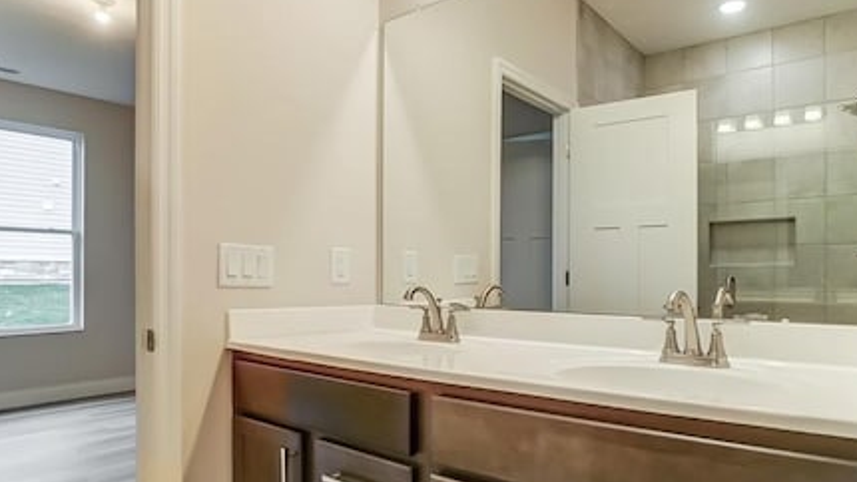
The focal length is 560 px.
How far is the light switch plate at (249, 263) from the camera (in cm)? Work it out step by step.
Edges: (217, 265), (274, 265)
True span ≈ 16.1 cm
Span in pixels = 274 − 217 = 57 px
Distance = focal length × true span ÷ span in pixels = 560 × 16.1 ÷ 57 = 158.2 cm
